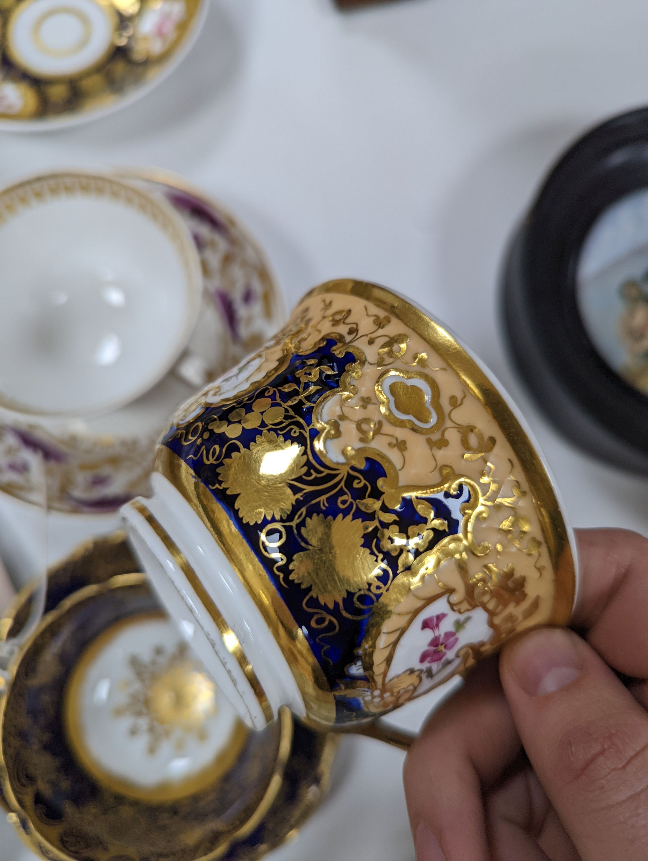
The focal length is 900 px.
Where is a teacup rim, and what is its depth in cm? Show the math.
Pixel: (484, 394)
Opposite edges: (357, 278), (579, 593)
Size in pixels = √((579 − 357)² + (593 − 278)²) = 385 px
Physical size ≈ 7.1 cm
Distance = focal length × physical size ÷ size in pixels = 900 × 7.1 ÷ 385 = 16.6 cm
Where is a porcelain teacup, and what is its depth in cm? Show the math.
Pixel: (353, 514)
Opposite edges: (212, 672), (484, 369)
Size in pixels = √((484 − 212)² + (672 − 369)²) = 407 px
Physical size ≈ 7.5 cm
Distance = focal length × physical size ÷ size in pixels = 900 × 7.5 ÷ 407 = 16.6 cm
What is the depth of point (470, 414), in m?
0.17
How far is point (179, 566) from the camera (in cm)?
16.6
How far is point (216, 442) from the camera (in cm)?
16.9
